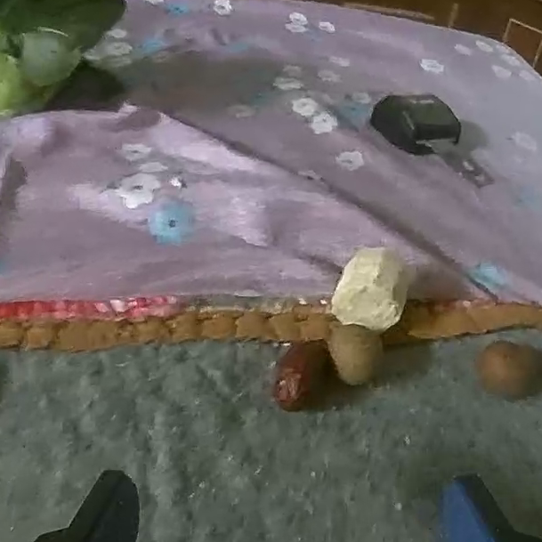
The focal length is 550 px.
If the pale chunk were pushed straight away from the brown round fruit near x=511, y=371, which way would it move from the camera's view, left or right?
left
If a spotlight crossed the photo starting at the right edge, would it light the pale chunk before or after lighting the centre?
before
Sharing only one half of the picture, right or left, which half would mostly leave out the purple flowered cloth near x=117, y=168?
right
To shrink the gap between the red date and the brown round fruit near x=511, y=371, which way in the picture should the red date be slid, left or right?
right
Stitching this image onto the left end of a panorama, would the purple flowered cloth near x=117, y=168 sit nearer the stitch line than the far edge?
no
